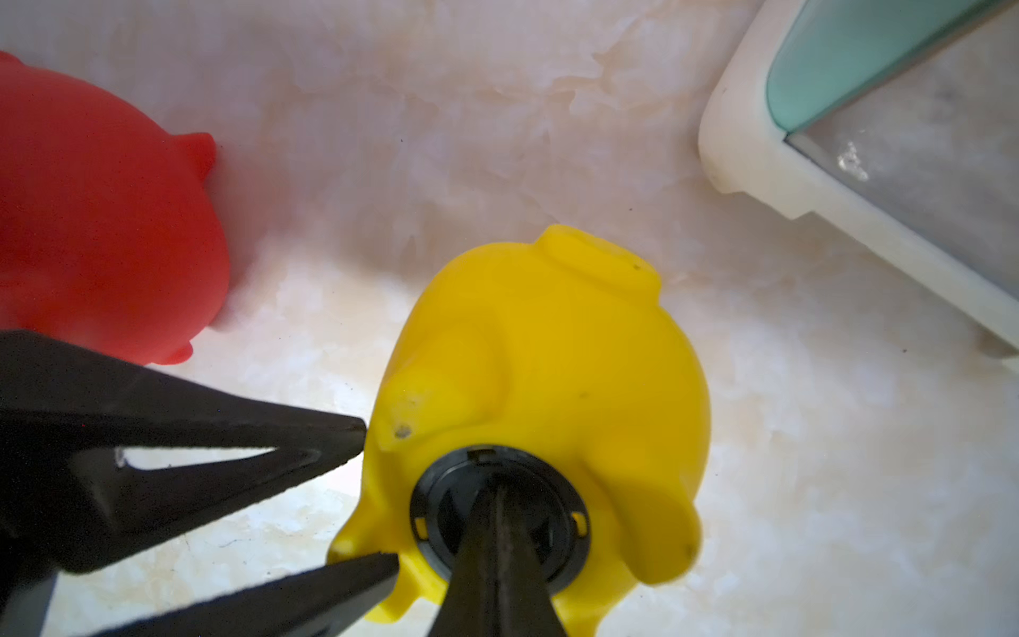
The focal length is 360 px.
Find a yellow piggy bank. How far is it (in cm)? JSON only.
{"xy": [543, 363], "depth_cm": 8.2}
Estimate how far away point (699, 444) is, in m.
0.09
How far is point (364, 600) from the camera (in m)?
0.08
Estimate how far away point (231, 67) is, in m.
0.19
